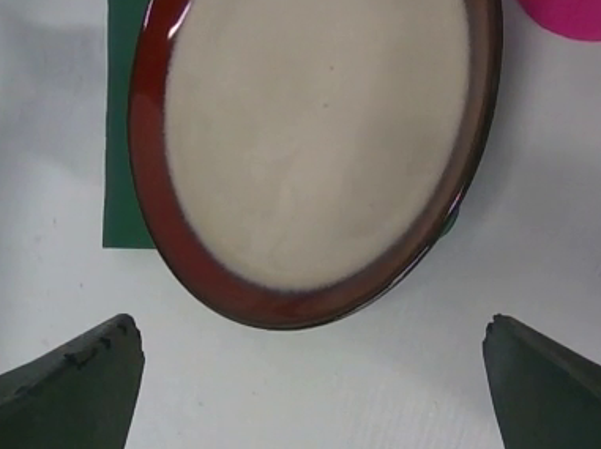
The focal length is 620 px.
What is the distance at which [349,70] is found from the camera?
250 mm

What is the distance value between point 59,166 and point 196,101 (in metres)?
0.166

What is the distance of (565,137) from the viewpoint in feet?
0.678

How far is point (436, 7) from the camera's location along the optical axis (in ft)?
0.737

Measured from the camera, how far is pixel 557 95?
0.685 feet

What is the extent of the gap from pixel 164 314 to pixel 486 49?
9.01 inches

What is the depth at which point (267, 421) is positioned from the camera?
0.293 meters

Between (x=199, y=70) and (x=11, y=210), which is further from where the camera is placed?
(x=11, y=210)

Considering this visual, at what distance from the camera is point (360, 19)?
247 millimetres

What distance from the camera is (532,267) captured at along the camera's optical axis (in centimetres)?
21.2

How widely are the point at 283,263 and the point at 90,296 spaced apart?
18.5 centimetres

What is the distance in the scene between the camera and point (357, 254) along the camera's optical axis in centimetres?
24.3

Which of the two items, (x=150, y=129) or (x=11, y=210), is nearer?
(x=150, y=129)

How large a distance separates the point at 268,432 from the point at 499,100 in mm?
184

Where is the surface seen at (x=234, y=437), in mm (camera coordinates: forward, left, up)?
(308, 34, -108)

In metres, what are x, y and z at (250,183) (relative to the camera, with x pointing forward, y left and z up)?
(0.285, 0.023, 0.019)

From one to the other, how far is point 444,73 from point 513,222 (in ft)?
0.194

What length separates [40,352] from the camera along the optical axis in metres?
0.441

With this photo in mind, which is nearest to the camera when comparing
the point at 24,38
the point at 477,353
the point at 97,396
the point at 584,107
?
the point at 97,396

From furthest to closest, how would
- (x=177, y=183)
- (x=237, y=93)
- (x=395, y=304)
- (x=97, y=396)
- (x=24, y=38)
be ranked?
(x=24, y=38), (x=177, y=183), (x=237, y=93), (x=395, y=304), (x=97, y=396)

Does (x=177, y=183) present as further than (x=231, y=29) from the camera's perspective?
Yes

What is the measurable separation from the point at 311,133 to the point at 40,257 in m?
0.272

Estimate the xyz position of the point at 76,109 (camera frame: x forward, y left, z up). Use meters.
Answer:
(0.415, 0.148, 0.076)
